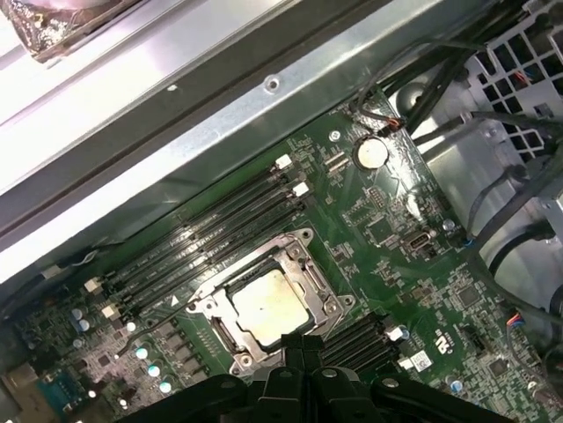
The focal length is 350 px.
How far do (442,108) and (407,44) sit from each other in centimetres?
8.4

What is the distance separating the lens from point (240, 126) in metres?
0.091

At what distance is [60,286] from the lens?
24.5 cm

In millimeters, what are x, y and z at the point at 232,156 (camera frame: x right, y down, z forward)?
(-28, -34, 197)

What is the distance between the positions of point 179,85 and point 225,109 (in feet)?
0.042

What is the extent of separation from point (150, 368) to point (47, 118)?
0.661 feet

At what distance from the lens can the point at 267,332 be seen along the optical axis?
241 millimetres

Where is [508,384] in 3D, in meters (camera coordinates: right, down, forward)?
(0.168, 0.125, 0.255)

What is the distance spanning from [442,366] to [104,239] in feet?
0.835

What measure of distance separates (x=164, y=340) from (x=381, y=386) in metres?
0.184

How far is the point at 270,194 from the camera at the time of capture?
0.239 meters

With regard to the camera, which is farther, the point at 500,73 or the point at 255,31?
the point at 500,73

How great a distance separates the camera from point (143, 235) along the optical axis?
24.2 centimetres

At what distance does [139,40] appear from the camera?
10.21 inches

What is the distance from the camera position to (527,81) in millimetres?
208

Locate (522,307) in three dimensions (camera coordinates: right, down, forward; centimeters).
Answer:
(16.8, 6.4, 24.0)

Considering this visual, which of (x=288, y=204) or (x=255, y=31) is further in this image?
(x=288, y=204)

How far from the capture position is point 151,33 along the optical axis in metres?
0.259

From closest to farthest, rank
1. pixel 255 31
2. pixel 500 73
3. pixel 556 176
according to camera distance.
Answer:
pixel 255 31
pixel 556 176
pixel 500 73

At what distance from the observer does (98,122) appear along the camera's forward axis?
263mm

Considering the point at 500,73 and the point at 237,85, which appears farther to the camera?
the point at 500,73

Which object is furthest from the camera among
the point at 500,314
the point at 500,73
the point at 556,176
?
the point at 500,314

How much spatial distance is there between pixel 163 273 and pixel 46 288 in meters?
0.077
